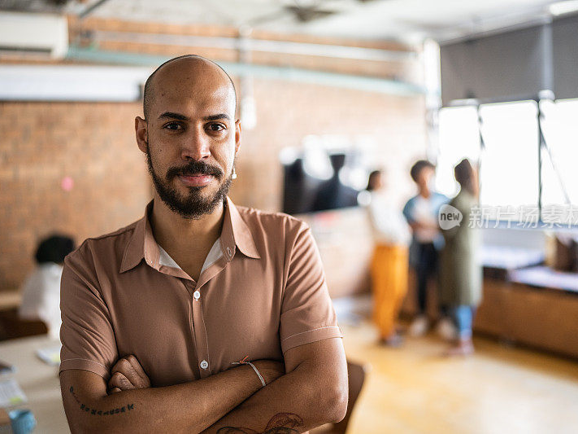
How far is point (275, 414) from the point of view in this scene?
58.5 inches

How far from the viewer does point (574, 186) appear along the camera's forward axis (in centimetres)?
306

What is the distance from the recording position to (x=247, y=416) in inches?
58.3

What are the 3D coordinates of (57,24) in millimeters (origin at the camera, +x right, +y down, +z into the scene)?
(-1847, -1529, 4632)

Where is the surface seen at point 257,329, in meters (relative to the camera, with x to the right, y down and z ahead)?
(-0.09, 0.30, 1.56)

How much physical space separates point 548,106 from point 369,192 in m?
2.78

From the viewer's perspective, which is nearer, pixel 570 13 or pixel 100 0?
pixel 570 13

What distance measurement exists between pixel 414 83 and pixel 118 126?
3808 mm

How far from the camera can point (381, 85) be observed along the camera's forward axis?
676 cm

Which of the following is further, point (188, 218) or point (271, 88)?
point (271, 88)

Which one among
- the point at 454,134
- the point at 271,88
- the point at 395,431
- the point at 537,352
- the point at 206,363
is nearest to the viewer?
the point at 206,363

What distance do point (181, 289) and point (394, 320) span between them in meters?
5.30

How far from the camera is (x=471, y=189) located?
3486 millimetres

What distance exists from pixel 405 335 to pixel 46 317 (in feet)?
12.2

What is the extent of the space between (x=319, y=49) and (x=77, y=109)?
282 centimetres

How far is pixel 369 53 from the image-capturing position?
7055 millimetres

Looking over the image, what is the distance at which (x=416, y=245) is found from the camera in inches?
233

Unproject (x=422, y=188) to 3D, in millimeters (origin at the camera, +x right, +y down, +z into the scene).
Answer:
(1230, -263, 5334)

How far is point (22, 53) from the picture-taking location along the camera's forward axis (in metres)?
4.62

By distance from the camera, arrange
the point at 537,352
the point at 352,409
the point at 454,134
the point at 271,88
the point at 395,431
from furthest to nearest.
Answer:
1. the point at 271,88
2. the point at 537,352
3. the point at 395,431
4. the point at 454,134
5. the point at 352,409

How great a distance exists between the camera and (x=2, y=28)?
4435 millimetres

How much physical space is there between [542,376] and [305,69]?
12.9ft

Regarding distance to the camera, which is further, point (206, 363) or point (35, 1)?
point (35, 1)
